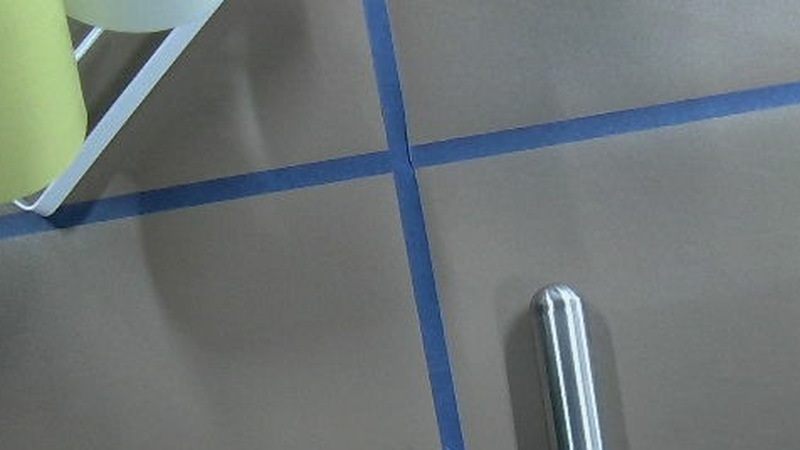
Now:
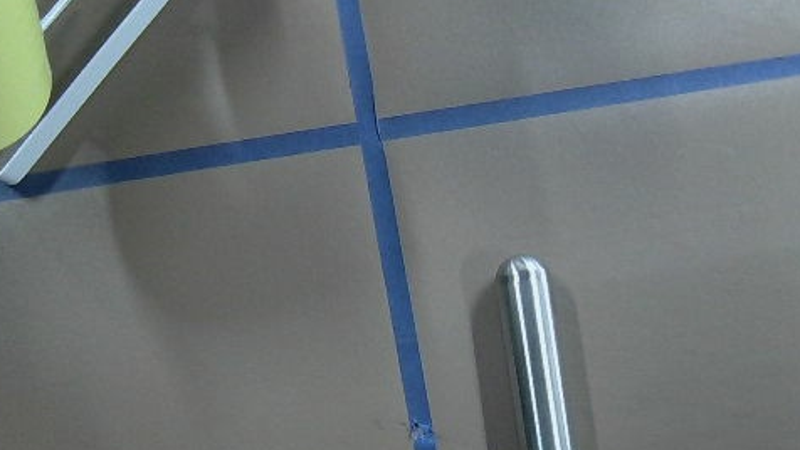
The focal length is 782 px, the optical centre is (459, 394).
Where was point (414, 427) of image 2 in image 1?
out of view
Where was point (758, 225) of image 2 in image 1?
[796, 250]
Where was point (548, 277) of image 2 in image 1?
[583, 305]
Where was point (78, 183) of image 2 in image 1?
[110, 214]
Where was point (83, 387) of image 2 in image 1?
[117, 417]
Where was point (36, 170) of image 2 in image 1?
[69, 201]
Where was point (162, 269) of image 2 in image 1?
[195, 299]
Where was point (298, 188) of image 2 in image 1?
[330, 217]
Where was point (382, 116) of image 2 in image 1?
[414, 143]
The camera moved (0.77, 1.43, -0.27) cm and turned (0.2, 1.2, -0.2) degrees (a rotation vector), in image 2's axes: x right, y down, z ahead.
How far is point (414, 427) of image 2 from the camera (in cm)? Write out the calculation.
Match in image 1: out of view, so can't triangulate
Estimated depth ≈ 34.9 cm
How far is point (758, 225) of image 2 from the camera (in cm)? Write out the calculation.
Match in image 1: (796, 250)
Lens distortion: small
Without the rotation = (796, 250) rotated by (-0.2, -1.2, 0.2) degrees = (777, 255)
Disparity in y = 255 − 225 = 30 px
Pixels from centre = 255 − 394 = -139 px
Depth = (focal length × move down − pixels from centre × move ahead) ÷ disparity = (782 × 1.43 − (-139) × (-0.27)) ÷ 30 = (1118.26 − 37.53) ÷ 30 = 1080.73 ÷ 30 = 36.0 cm
